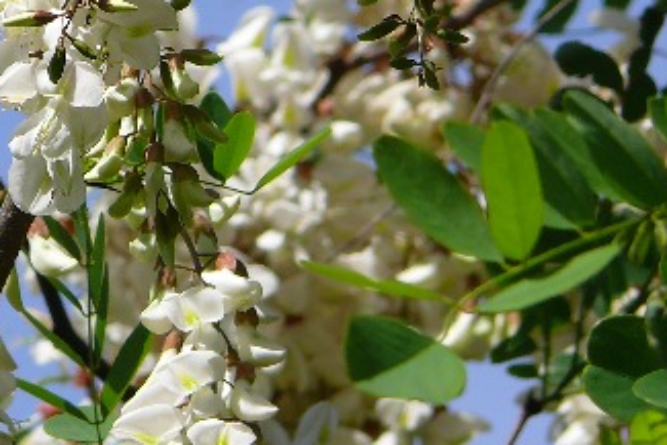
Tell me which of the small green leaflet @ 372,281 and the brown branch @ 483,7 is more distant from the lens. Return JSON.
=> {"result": "brown branch"}
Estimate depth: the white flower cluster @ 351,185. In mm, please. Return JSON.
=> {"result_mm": 766}
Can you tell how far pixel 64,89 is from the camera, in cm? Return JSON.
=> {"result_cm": 45.2}
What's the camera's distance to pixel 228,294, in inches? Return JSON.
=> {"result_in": 19.5}
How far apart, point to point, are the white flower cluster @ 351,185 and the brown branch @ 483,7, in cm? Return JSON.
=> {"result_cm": 6.3}
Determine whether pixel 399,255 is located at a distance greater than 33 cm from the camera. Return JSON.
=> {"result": true}
